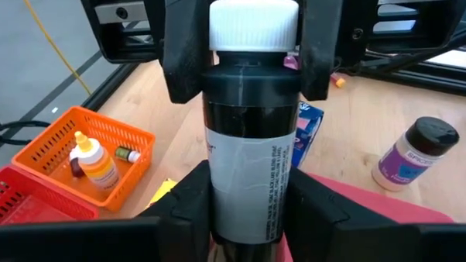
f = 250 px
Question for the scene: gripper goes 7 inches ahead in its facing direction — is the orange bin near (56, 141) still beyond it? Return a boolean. true
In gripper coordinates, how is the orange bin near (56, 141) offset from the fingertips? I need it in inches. left by 9.8, down by 3.6, forward by 9.2
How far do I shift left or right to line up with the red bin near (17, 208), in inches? left by 11.0
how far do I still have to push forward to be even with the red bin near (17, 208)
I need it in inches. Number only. 6.8
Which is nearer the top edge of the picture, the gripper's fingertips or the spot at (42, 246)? the gripper's fingertips
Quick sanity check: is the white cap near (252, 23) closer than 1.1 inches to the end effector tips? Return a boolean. false
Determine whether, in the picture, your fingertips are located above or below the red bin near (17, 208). above
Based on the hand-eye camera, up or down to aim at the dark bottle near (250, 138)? up
